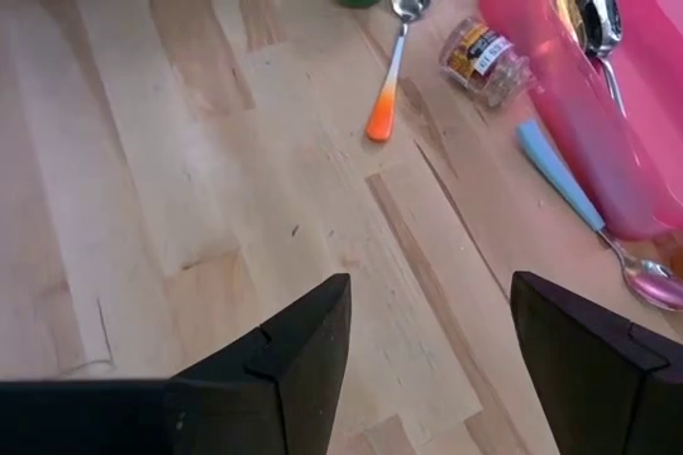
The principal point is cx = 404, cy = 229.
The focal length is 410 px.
<question>Tell me where the small jar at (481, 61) is, measured from the fingertips: x, y, z in metres, camera axes x right, y forward, z up.</question>
<answer>0.042, 0.164, 0.127</answer>
